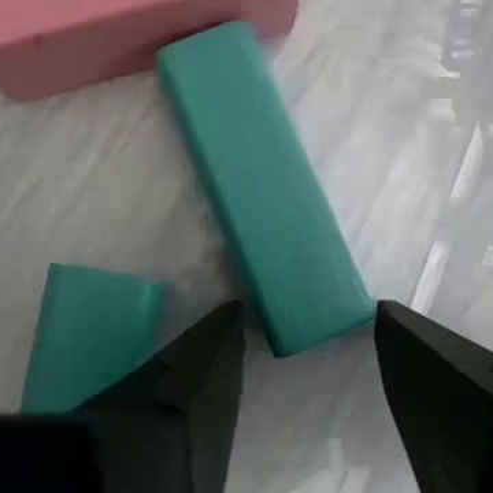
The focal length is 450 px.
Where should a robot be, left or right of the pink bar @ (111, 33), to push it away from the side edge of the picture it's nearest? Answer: Left
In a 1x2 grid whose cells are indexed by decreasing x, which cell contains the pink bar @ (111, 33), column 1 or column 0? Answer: Column 1
